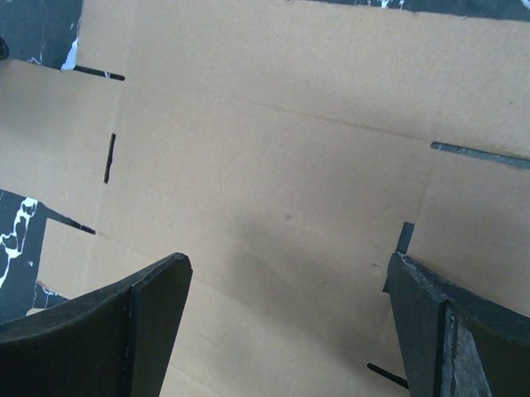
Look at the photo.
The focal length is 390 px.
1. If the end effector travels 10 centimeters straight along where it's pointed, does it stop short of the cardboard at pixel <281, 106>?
Nope.
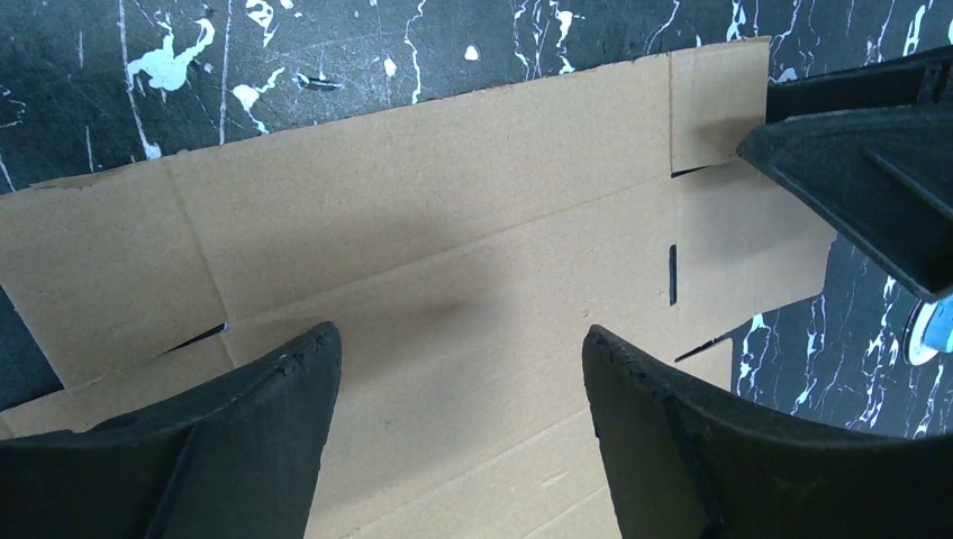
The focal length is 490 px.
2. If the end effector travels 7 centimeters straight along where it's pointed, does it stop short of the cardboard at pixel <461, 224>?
Nope.
